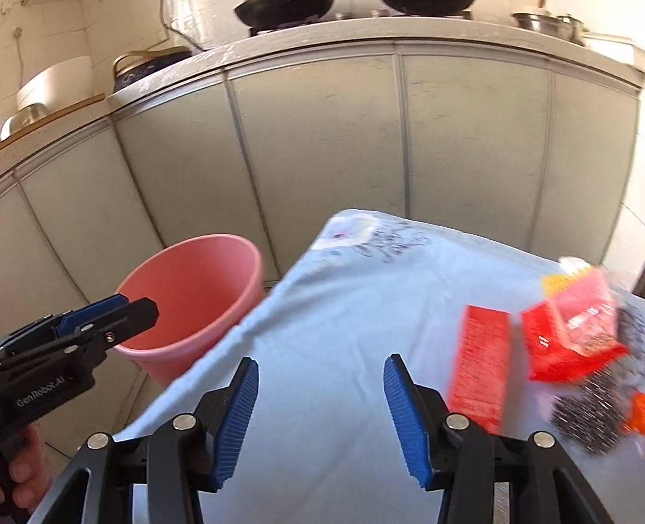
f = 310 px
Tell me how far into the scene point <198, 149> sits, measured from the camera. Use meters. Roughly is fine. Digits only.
0.74
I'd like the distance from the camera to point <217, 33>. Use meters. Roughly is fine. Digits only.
0.99
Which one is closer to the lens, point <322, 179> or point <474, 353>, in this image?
point <474, 353>
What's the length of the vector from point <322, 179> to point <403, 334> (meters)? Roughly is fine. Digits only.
0.58
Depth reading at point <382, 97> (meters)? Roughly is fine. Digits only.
0.63
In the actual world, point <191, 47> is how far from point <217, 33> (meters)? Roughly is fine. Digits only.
0.13
